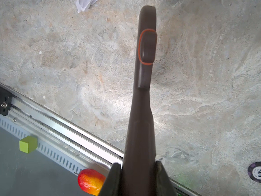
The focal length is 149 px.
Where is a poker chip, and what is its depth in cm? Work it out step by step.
Location: (260, 172)
Opposite edges: (260, 161), (260, 182)
Size in pixels = 182 − 161 = 21 px
Actual size ≈ 4.0 cm
Depth = focal length × actual size / size in pixels = 149 × 4.0 / 21 = 28.4 cm
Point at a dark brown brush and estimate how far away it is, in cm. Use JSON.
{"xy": [146, 71], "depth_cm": 13.5}
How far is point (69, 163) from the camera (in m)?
0.41
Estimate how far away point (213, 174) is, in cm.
31.8
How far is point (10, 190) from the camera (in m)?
0.50
